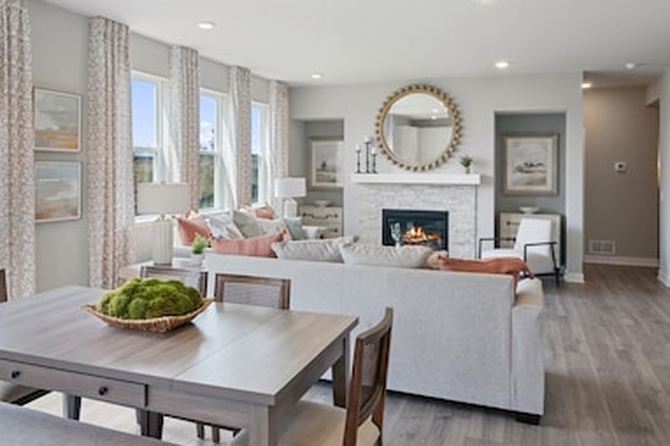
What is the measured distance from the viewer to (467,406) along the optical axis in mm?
3519

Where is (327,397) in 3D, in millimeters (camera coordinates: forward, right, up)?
(3614, -57, -1084)

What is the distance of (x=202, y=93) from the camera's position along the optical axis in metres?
6.43

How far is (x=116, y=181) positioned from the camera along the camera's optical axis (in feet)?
15.9

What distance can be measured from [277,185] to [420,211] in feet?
6.85

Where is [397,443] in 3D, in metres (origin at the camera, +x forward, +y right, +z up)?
(3.04, 0.32, -1.13)

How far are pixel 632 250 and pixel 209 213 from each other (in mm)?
6286

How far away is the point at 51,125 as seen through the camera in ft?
13.9

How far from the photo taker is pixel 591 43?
555 centimetres

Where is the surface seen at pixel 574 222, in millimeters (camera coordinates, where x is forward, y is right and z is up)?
(7371, 3088, 32)

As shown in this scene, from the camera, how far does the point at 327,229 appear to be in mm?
8195

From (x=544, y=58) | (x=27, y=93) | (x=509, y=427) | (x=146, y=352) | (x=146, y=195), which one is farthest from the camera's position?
(x=544, y=58)

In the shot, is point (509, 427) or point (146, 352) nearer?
point (146, 352)

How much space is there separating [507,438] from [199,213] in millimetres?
4104

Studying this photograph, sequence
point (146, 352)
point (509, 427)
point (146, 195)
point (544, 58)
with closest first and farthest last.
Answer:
1. point (146, 352)
2. point (509, 427)
3. point (146, 195)
4. point (544, 58)

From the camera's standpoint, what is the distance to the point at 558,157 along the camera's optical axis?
782 cm

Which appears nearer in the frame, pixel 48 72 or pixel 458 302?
pixel 458 302

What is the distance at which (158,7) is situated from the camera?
14.2ft

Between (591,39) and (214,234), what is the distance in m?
4.17

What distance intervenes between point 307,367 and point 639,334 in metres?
4.22

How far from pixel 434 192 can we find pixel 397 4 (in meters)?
3.98

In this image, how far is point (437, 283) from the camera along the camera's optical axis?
3.32 m
